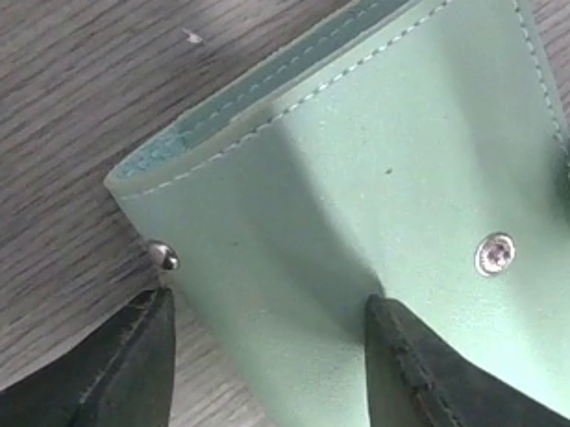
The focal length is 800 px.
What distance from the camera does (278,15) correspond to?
0.474 feet

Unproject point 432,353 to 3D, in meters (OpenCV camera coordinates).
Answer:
(0.021, 0.020, 0.112)

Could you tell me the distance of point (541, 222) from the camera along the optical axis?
0.156 m

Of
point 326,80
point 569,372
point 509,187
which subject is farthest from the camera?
point 569,372

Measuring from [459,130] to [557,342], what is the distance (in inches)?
2.20

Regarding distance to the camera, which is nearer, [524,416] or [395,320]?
[524,416]

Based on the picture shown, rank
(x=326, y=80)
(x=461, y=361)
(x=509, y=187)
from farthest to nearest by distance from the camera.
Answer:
(x=509, y=187) → (x=326, y=80) → (x=461, y=361)

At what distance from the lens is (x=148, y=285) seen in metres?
0.150

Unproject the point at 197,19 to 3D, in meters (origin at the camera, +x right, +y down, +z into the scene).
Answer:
(-0.015, -0.034, 0.139)

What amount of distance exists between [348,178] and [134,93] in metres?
0.040

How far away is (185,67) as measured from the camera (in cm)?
14.1

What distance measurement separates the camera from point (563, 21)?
0.557 feet

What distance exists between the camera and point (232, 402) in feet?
0.540

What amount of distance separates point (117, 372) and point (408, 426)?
0.122 feet

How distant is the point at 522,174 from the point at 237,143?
57mm

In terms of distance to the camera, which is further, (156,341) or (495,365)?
(495,365)

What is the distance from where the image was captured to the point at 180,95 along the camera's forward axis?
14.2 cm

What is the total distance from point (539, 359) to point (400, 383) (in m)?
0.076

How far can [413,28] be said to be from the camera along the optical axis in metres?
0.134

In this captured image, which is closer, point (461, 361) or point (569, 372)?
point (461, 361)

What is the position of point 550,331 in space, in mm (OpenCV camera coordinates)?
(55, 25, 167)

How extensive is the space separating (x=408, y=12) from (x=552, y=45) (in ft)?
0.173

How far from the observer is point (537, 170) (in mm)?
153
